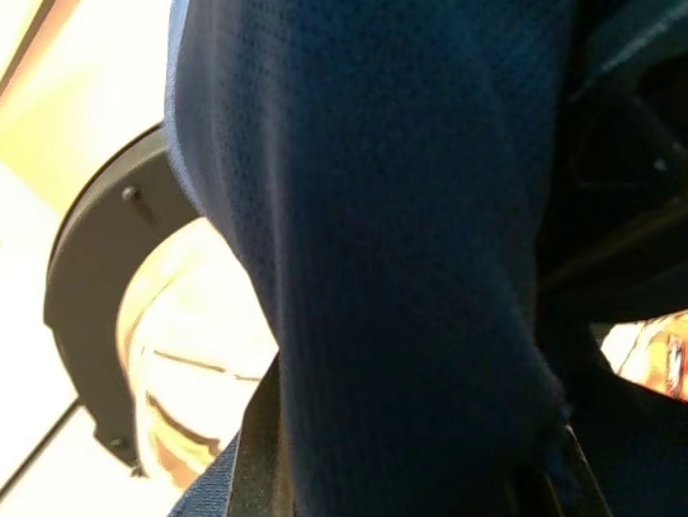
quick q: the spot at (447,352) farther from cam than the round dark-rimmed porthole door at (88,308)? Nope
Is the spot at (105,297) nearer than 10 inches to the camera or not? Nope
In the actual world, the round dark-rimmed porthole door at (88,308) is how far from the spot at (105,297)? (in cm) Roughly 1.6 centimetres
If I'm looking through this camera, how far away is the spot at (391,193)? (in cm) Roughly 6.5 centimetres
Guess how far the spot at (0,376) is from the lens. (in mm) Roughly 1418 millimetres
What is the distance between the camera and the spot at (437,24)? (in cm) Roughly 6.4 centimetres
